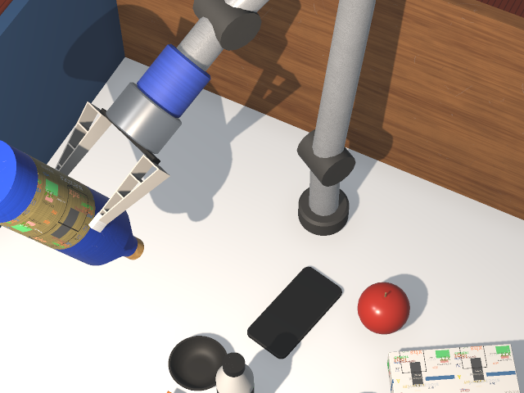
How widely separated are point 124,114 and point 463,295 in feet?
2.117

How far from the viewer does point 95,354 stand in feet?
6.320

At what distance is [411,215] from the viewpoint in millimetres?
2049

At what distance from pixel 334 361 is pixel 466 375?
18.9 cm

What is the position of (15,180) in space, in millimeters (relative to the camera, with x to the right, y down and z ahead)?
(-276, -18, 1494)

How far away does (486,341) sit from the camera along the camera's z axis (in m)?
1.931

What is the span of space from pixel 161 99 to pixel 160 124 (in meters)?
0.030

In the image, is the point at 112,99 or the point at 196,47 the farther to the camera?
the point at 112,99

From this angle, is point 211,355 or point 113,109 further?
point 211,355

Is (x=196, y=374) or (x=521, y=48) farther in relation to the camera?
(x=196, y=374)

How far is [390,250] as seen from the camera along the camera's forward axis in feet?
6.613

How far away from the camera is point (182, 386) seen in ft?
6.137

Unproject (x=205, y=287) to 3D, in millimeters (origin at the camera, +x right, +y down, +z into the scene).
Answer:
(-85, 136, 1985)

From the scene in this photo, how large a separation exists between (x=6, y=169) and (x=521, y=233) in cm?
86.7

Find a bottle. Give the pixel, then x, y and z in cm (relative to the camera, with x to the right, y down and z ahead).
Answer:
(234, 375), at (-3.6, 23.4, 174.2)

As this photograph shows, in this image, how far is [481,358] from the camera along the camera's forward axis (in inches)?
73.91

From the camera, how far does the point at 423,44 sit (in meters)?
1.832

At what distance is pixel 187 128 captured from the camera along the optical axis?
214.4 centimetres
